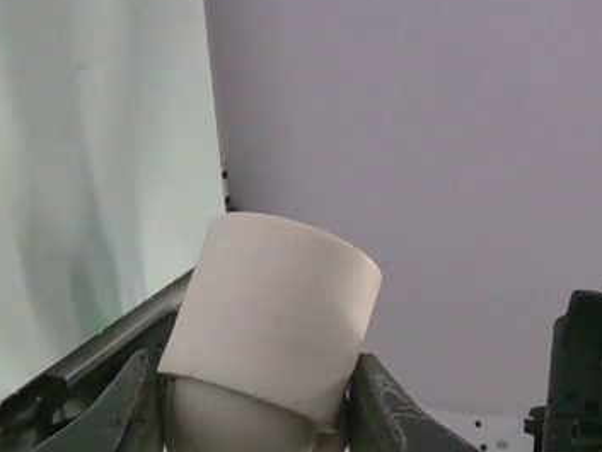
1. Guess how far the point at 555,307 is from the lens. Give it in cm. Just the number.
78.8
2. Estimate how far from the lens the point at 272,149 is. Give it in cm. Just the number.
85.3
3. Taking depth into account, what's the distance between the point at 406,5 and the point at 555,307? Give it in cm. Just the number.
35.1
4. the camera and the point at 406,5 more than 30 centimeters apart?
yes
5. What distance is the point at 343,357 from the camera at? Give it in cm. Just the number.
13.0
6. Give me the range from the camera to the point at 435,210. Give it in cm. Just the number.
80.6
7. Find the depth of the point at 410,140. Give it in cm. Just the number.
79.5
